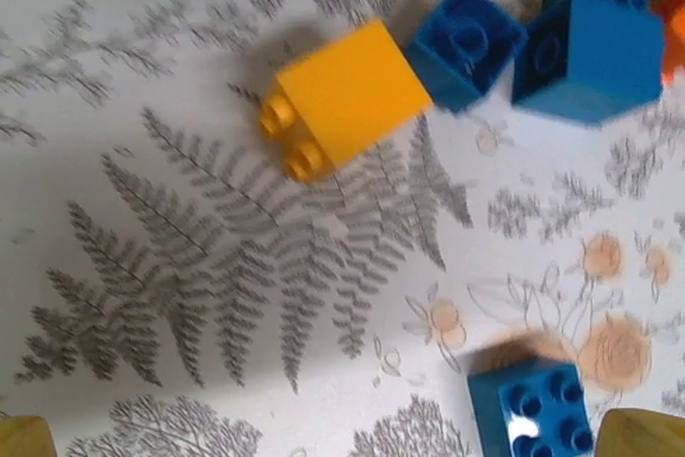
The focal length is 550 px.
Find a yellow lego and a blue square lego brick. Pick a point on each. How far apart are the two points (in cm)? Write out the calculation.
Yellow lego: pixel (342, 97), depth ≈ 15.8 cm
Blue square lego brick: pixel (528, 404), depth ≈ 17.8 cm
Gap across the image ≈ 11.4 cm
Depth gap = 17.8 - 15.8 = 2.0 cm
Straight-line distance = sqrt(gap across the image^2 + depth gap^2) = sqrt(11.4^2 + 2.0^2) = 11.6 cm
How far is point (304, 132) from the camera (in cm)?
15.8
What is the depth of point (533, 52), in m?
0.20
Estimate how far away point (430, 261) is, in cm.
19.5
